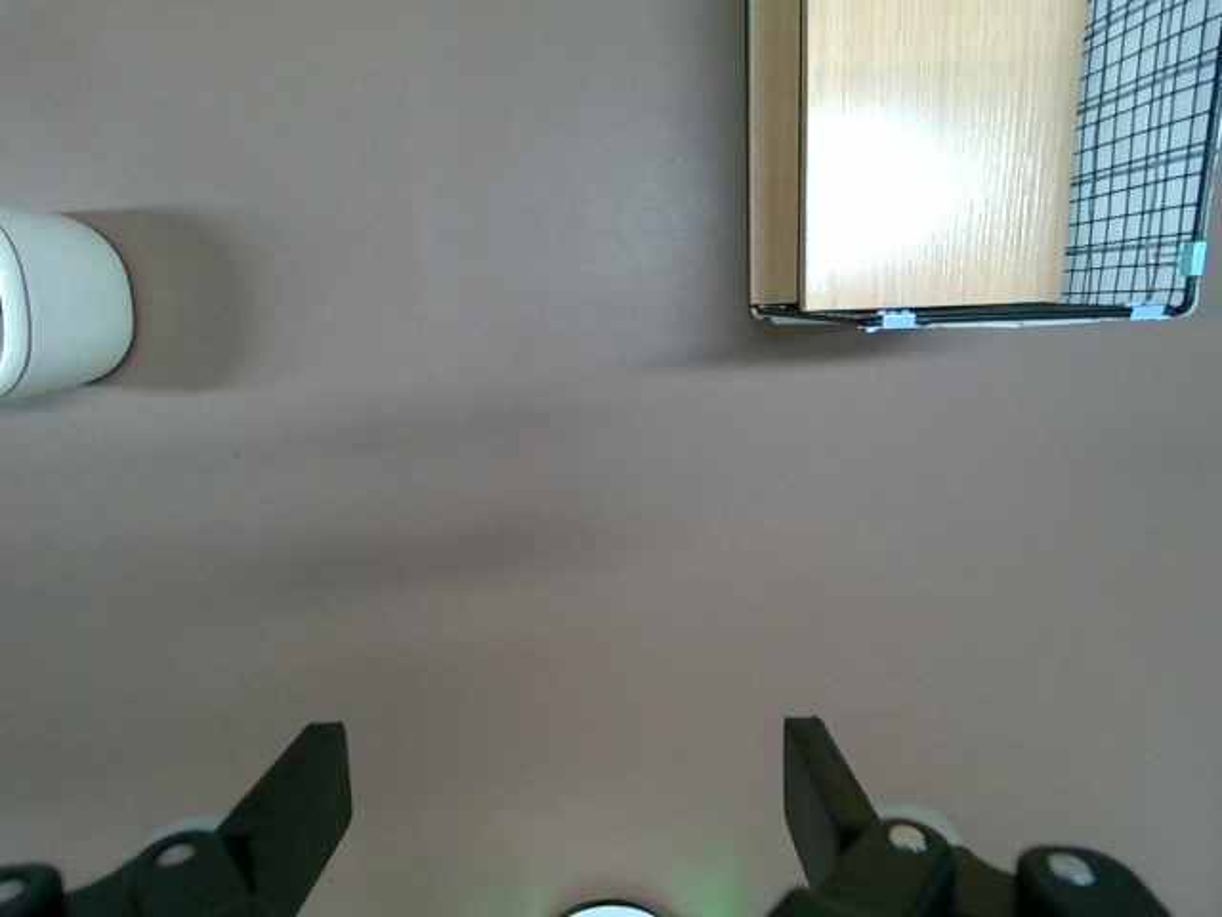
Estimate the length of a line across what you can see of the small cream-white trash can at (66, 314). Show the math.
Real span ≈ 12.0 cm
Opposite edges: (66, 216), (66, 386)
Span in the image = 386 - 216 = 170 px
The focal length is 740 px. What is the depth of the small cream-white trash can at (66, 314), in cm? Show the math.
Depth = focal length × real span / span in the image = 740 × 12.0 / 170 = 52.2 cm
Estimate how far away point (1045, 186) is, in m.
0.426
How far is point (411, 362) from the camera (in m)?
0.583
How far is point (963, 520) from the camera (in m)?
0.625
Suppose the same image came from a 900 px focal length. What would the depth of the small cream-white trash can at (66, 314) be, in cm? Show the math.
Depth = focal length × real span / span in the image = 900 × 12.0 / 170 = 63.5 cm
